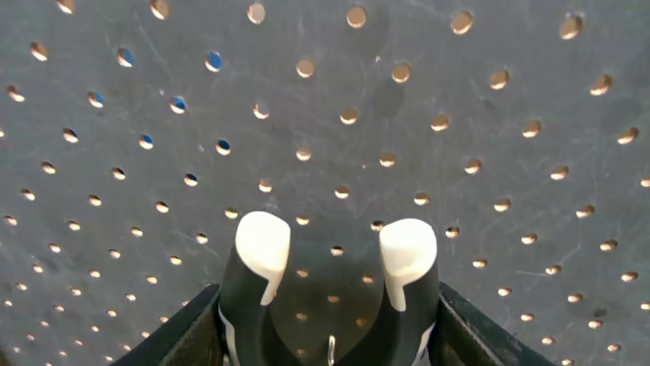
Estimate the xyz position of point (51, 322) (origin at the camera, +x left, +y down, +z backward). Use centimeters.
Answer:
(13.3, 6.9, -16.2)

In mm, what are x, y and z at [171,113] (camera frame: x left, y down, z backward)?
(44, -21, -99)

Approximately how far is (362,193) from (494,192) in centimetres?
4.1

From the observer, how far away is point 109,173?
4.44 inches

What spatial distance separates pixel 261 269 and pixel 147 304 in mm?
103

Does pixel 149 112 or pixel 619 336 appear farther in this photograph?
pixel 619 336

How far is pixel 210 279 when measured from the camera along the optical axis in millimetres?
135

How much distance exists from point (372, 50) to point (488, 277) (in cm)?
9.2

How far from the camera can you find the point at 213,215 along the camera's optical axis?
118 mm

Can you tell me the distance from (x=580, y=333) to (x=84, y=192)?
0.654ft

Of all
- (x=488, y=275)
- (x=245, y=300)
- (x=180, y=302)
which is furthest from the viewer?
(x=180, y=302)

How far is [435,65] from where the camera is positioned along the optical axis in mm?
86

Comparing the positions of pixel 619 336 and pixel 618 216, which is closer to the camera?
pixel 618 216

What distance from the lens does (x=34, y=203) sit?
0.405 ft

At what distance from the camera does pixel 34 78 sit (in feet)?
0.32

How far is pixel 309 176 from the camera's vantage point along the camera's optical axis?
0.11m

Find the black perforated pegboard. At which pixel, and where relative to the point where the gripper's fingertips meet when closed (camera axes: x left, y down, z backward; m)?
(457, 121), offset (-0.039, -0.053, 0.004)

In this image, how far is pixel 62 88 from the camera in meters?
0.10
